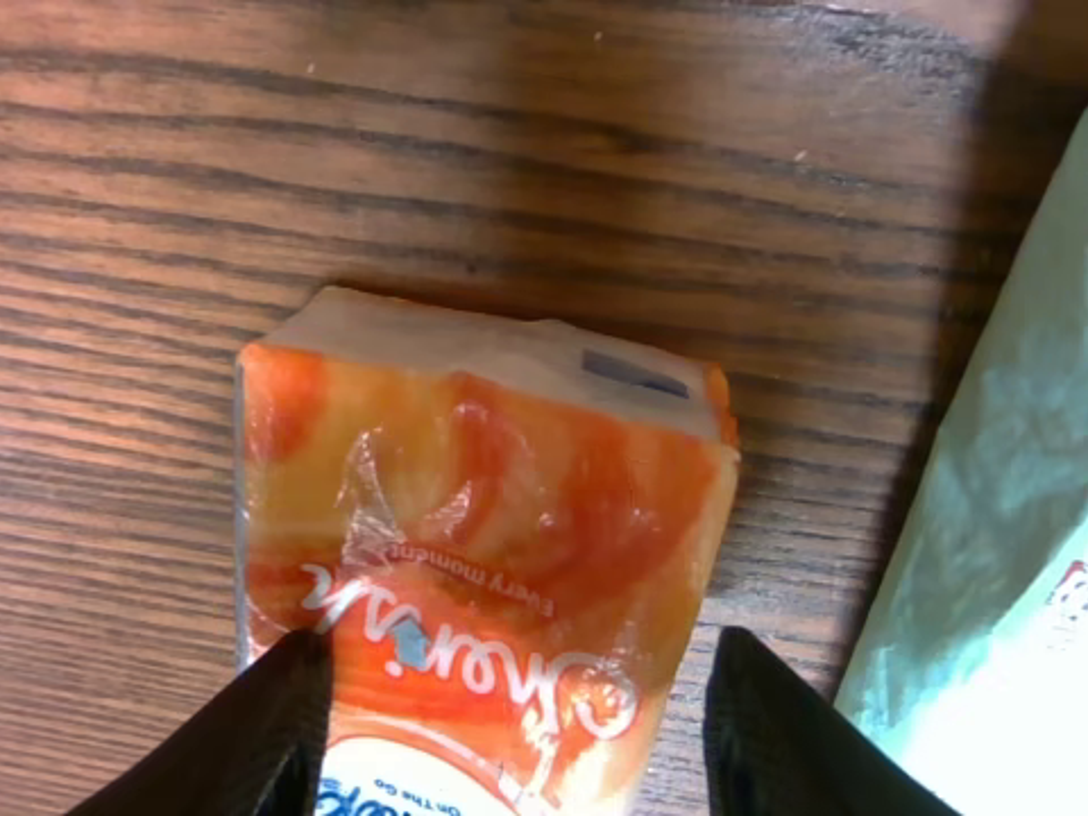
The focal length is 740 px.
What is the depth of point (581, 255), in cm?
8.9
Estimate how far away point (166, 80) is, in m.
0.088
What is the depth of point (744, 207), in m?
0.084
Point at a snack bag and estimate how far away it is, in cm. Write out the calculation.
Location: (486, 479)
Edges: (238, 549), (711, 557)
Size in the image = sqrt((711 - 238)^2 + (557 - 549)^2) = 473 px
Real size ≈ 5.4 cm
Depth = focal length * real size / size in the image = 740 * 5.4 / 473 = 8.4 cm
